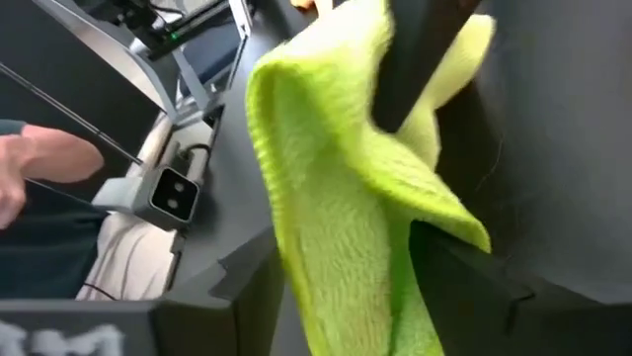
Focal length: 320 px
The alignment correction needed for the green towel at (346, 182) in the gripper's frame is 0 centimetres left and 2 centimetres up.
